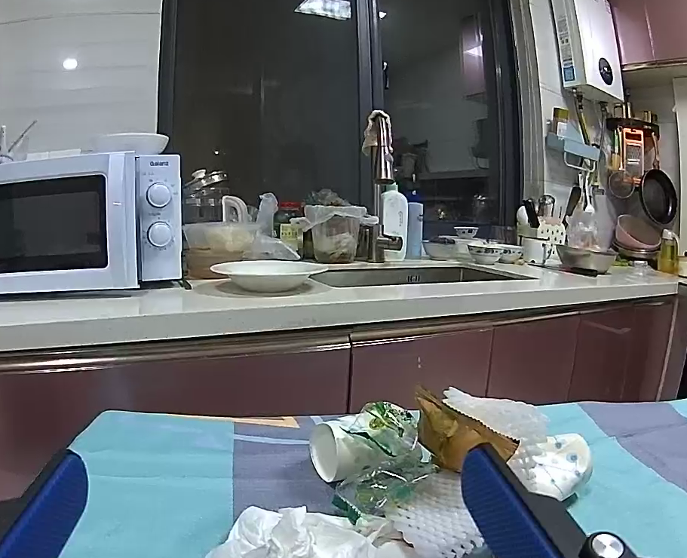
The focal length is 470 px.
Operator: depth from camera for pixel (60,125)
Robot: Approx. 100.2 centimetres
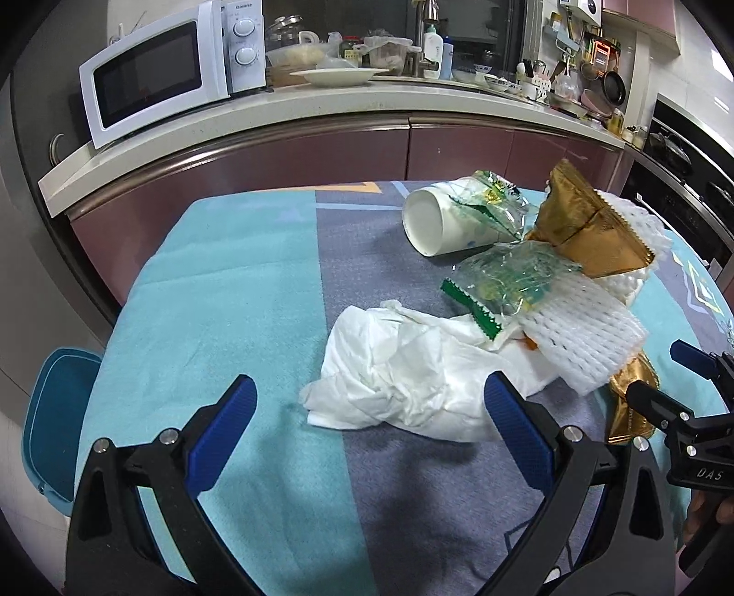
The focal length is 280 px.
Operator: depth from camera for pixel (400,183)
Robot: Approx. 30.3 centimetres
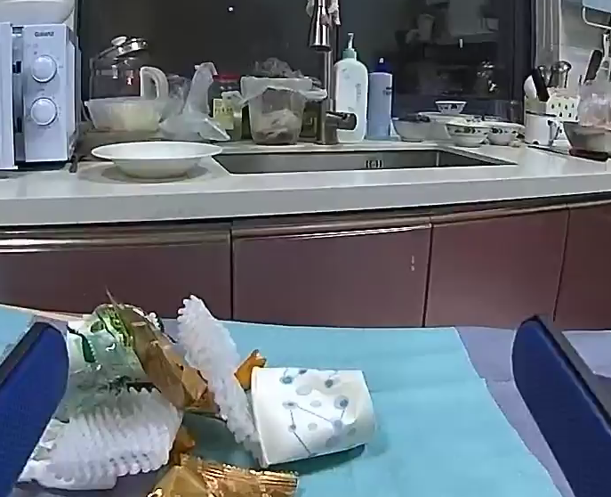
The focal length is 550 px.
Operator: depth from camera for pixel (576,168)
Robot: Approx. 109.1 centimetres
